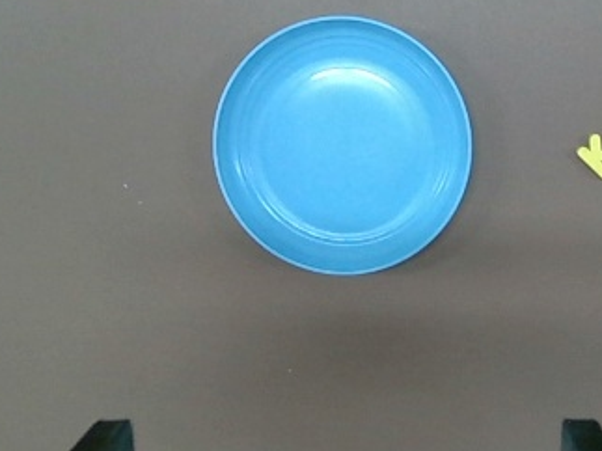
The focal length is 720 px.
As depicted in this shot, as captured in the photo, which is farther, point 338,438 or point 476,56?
point 338,438

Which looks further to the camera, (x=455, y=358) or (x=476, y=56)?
(x=455, y=358)

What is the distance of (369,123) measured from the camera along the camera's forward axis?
557mm

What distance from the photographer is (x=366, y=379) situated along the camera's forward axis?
0.606 m

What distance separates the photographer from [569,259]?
0.556 metres

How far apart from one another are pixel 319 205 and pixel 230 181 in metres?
0.072

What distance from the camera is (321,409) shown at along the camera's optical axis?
24.32 inches

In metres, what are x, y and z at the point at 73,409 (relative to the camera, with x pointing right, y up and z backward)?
(-0.190, -0.154, -0.657)

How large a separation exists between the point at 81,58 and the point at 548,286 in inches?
16.37

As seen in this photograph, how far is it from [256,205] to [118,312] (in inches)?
6.12

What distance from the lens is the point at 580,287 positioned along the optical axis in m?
0.559

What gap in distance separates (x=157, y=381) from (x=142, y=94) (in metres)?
0.240

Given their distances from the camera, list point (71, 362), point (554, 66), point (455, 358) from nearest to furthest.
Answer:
point (554, 66), point (455, 358), point (71, 362)

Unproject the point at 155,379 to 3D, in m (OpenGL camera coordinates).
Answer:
(-0.119, -0.127, -0.638)

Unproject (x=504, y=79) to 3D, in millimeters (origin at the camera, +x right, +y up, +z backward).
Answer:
(156, 113, -537)

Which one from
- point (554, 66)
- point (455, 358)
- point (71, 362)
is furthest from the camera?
point (71, 362)

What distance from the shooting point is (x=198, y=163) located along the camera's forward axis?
0.594 m

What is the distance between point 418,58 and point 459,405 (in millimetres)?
284

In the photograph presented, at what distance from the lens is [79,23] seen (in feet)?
1.929

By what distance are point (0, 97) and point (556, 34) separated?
0.447 m

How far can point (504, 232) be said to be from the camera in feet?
1.839

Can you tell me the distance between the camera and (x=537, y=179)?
21.56 inches
